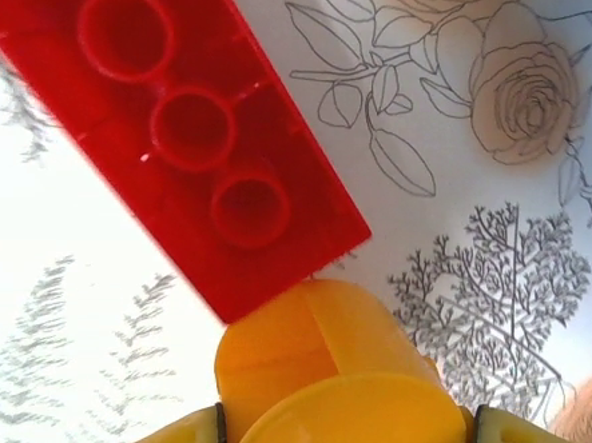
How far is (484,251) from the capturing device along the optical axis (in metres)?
0.12

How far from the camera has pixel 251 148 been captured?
87 mm

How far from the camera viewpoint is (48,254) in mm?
109

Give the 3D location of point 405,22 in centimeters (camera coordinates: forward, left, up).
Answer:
(10.4, -2.2, 4.0)

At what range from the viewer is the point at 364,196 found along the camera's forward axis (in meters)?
0.12

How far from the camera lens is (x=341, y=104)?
0.11 meters

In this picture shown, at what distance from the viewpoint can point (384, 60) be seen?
0.11m

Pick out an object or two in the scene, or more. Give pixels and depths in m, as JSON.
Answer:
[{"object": "red brick", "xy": [174, 131], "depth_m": 0.085}]

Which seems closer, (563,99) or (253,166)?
(253,166)

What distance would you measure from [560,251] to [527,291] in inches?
0.52

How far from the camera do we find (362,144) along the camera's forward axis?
111 mm

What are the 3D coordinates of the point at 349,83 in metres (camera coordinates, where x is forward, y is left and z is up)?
(0.106, -0.011, 0.028)

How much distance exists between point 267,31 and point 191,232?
41 mm

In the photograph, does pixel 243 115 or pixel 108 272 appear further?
pixel 108 272

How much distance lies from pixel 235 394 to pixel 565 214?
90 mm

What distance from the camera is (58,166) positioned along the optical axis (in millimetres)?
104

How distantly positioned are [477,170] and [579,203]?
0.03 m
